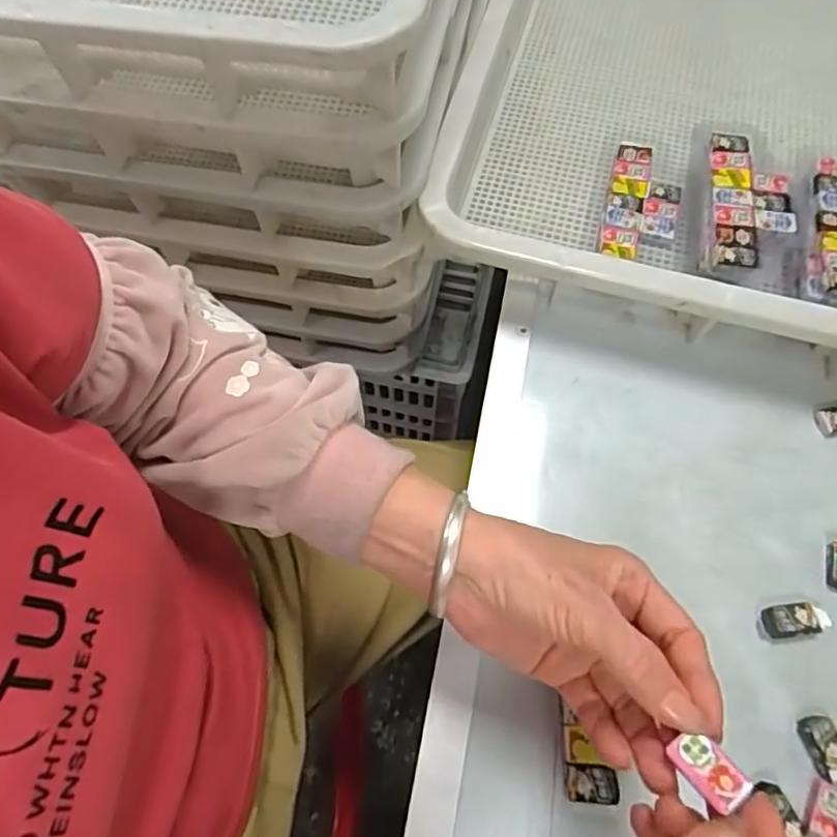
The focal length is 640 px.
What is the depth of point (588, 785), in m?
0.328
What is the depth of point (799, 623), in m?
0.361
